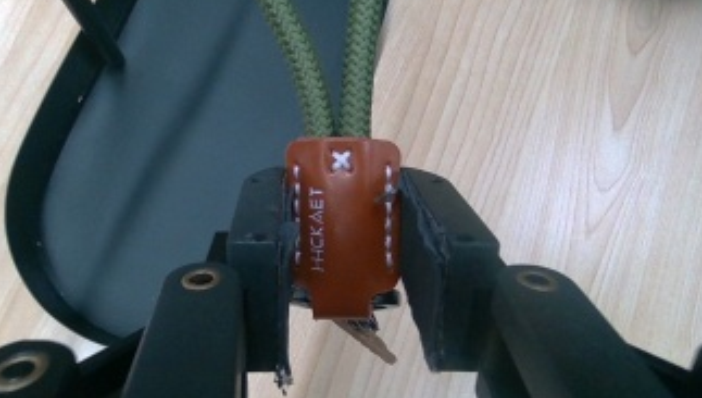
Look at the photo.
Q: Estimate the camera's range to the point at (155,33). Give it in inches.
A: 11.4 in, roughly.
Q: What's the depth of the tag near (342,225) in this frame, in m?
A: Estimated at 0.098 m.
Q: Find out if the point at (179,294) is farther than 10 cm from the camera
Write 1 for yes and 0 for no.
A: 0
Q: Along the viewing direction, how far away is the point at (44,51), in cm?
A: I'd estimate 27.6 cm.
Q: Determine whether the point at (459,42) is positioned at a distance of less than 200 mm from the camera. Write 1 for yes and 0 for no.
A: 0
